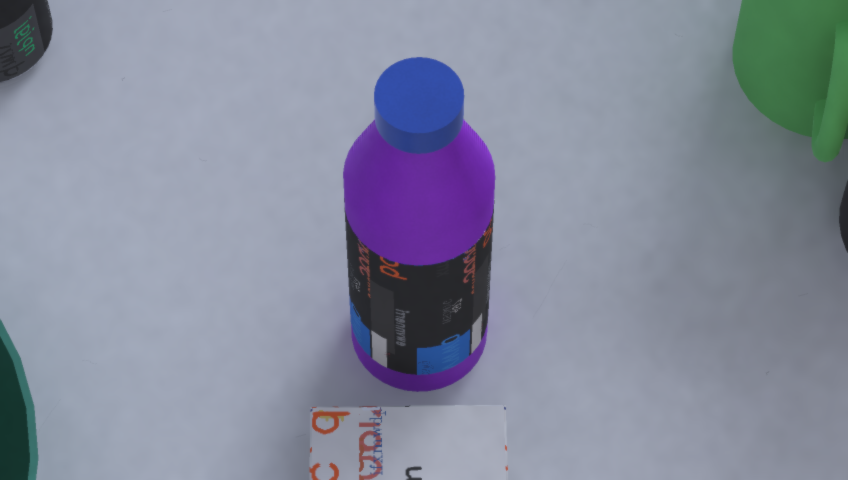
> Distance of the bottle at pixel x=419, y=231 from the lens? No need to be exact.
84 centimetres
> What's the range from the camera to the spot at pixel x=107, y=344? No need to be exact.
96 centimetres
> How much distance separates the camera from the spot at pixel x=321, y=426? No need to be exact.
91 centimetres
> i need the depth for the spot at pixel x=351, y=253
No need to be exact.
88 centimetres
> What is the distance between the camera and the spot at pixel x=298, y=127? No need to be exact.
101 centimetres
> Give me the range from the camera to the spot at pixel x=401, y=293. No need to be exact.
88 centimetres
